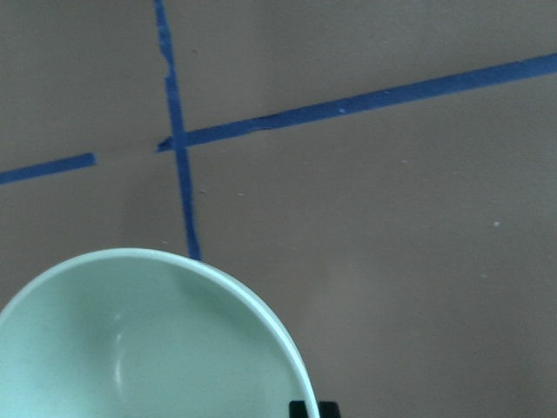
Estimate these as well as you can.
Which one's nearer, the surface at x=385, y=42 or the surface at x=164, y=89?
surface at x=385, y=42
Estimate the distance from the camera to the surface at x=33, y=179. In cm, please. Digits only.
31.8
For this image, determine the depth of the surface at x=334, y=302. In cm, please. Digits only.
25.0
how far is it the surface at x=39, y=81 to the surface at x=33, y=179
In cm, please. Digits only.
7.7
